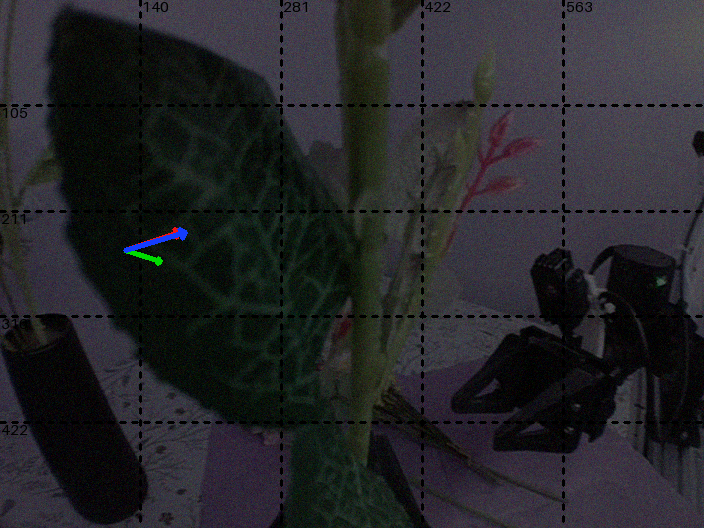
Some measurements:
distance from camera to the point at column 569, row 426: 0.217 m
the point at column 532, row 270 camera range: 0.235 m
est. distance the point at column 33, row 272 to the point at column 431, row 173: 0.570 m
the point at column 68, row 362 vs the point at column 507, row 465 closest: The point at column 68, row 362
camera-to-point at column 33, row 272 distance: 0.407 m
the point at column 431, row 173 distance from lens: 0.091 m
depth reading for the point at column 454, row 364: 0.580 m
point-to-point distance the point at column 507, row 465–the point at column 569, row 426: 0.199 m
